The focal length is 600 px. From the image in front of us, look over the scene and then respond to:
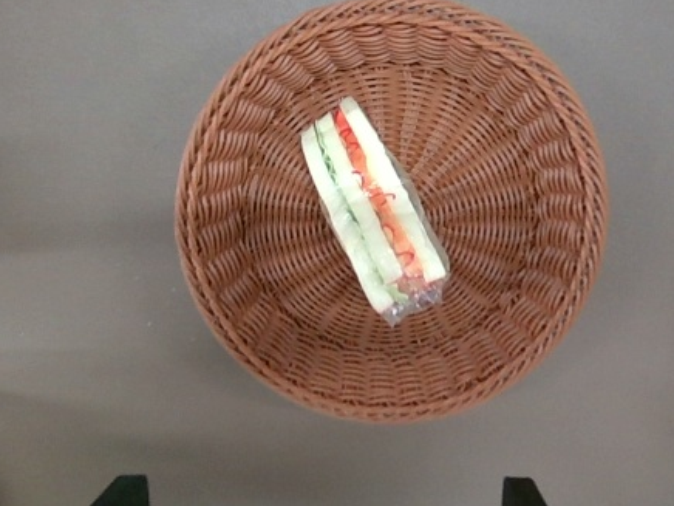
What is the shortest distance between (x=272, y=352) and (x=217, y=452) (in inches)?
5.29

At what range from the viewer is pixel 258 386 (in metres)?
0.500

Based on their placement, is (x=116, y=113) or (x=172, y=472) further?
(x=172, y=472)

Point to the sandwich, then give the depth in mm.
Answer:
(376, 209), 362 mm

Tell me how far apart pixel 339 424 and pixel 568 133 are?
0.295 meters

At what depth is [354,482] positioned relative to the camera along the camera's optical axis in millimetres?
521

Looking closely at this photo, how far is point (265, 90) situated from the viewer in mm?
405

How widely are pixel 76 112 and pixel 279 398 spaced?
0.268m

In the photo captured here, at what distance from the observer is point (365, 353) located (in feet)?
1.563

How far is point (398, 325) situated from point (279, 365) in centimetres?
9.7

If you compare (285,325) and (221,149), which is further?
(285,325)

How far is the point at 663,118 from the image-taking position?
43.8 cm

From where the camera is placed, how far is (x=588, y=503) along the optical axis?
520mm

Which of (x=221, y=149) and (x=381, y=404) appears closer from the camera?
(x=221, y=149)

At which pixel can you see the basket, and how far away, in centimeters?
[524,302], 44.7 centimeters

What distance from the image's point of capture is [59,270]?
48.1 centimetres

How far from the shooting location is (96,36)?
43.8 centimetres

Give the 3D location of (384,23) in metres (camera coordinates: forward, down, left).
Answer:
(0.379, -0.141, -0.030)

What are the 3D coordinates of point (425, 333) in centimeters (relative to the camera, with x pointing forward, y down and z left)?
(47.0, 6.4, -7.1)
